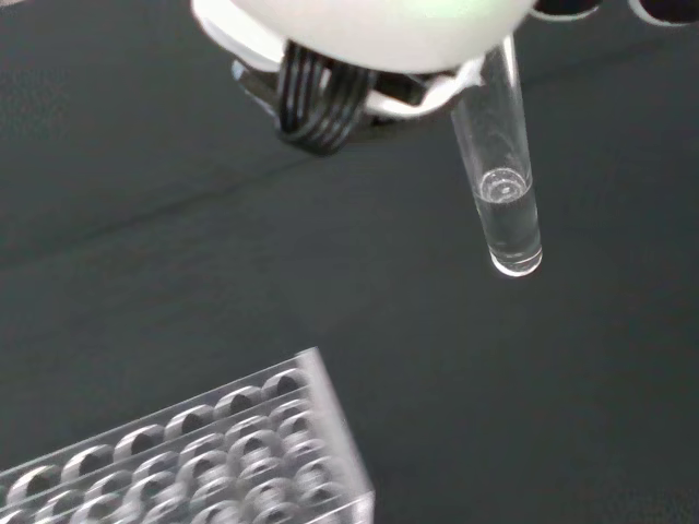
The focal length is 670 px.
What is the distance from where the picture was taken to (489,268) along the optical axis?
0.466 m

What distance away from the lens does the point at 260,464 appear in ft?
1.246

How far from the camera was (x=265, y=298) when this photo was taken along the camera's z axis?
453mm

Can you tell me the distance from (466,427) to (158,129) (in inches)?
13.70

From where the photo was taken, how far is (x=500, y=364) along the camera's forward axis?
42.1 cm

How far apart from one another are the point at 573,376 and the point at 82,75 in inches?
18.93

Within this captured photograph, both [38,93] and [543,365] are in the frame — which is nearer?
[543,365]

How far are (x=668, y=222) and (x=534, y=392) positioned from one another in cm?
17.8

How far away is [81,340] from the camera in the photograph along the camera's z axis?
434 mm

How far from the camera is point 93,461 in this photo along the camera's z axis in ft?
1.237

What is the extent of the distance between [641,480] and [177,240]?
337mm

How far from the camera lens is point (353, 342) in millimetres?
432

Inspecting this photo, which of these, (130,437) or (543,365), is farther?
(543,365)

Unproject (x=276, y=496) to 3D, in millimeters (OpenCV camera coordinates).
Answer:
(-42, 129, 370)

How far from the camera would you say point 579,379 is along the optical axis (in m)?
0.414

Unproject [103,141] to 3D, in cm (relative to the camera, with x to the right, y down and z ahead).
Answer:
(-20.3, -9.9, 54.7)

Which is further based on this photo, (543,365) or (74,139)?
(74,139)

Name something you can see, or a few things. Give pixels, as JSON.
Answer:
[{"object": "test tube", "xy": [505, 186]}]
